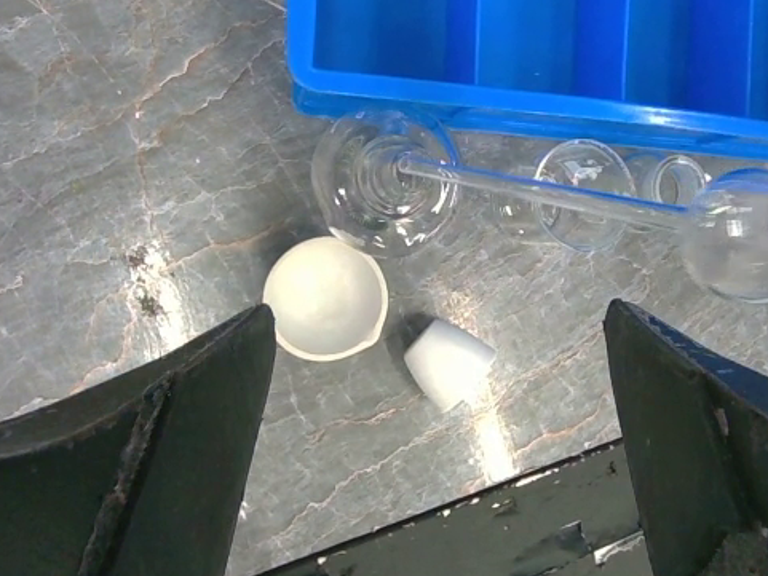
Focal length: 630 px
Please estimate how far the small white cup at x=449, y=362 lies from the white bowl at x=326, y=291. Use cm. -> 7.6 centimetres
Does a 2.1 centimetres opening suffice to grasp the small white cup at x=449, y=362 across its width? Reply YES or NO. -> NO
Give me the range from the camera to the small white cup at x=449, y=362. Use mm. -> 333 millimetres
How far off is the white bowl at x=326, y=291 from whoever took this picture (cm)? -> 33.4 centimetres
